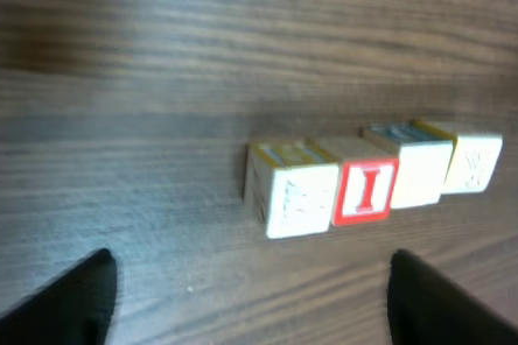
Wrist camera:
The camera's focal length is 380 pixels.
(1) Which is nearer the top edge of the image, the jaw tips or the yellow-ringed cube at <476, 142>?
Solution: the yellow-ringed cube at <476, 142>
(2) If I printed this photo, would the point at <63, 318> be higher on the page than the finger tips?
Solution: no
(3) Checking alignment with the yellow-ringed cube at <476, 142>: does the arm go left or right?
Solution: right
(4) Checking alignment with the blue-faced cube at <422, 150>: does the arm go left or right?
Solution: right
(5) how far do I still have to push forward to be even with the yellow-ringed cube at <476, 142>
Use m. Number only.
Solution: 0.086
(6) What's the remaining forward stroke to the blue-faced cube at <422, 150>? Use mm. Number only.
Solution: 76
